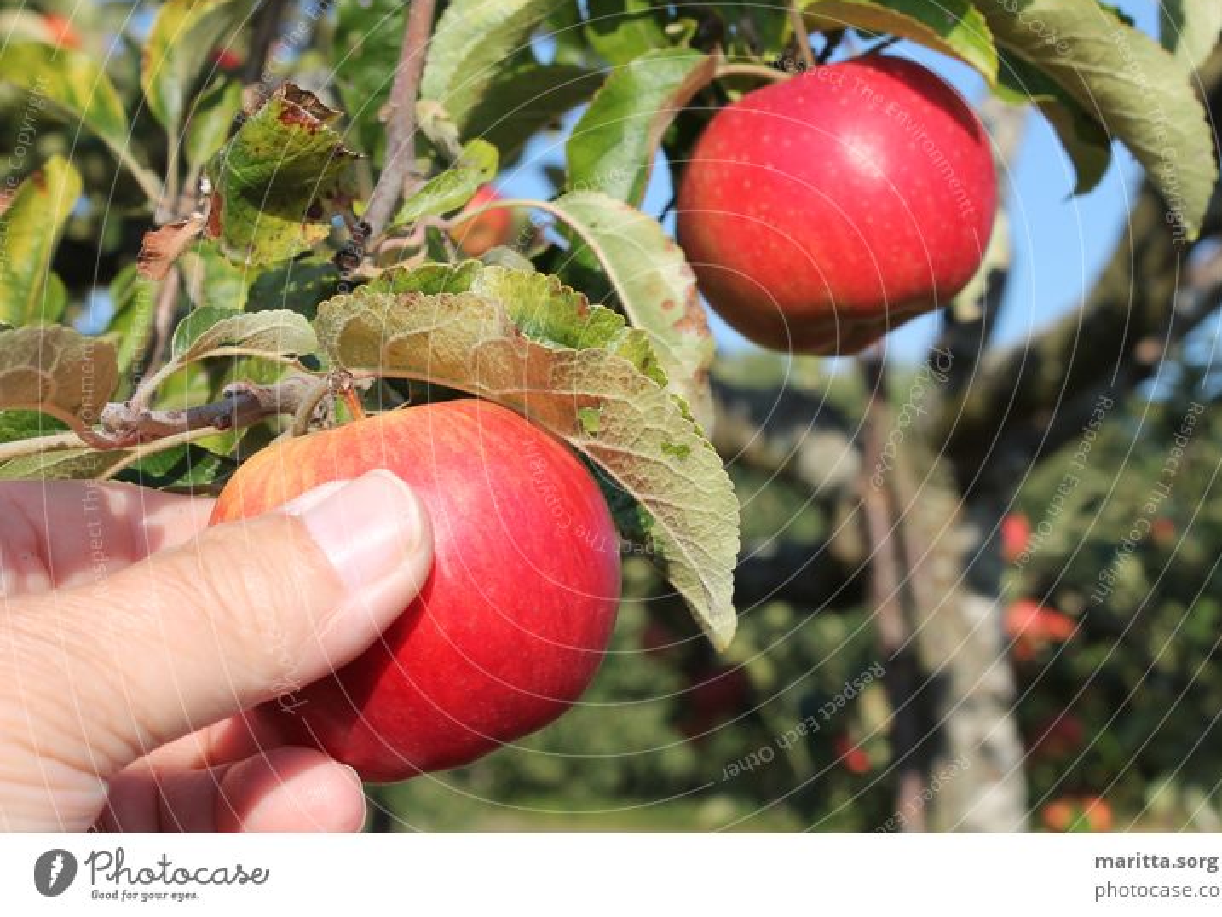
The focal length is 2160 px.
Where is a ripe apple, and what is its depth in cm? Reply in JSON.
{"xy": [474, 590], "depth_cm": 38.3}
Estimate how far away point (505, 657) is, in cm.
38.4
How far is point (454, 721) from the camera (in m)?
0.390
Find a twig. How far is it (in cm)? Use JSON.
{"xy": [406, 96], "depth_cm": 43.8}
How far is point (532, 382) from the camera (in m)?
0.385
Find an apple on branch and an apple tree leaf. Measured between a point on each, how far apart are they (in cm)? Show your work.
Apple on branch: pixel (837, 203), depth ≈ 45.8 cm
Apple tree leaf: pixel (559, 397), depth ≈ 38.4 cm
Gap in the image plane ≈ 6.9 cm
Depth gap = 45.8 - 38.4 = 7.4 cm
Distance = √(gap in the image plane² + depth gap²) = √(6.9² + 7.4²) = 10.1 cm
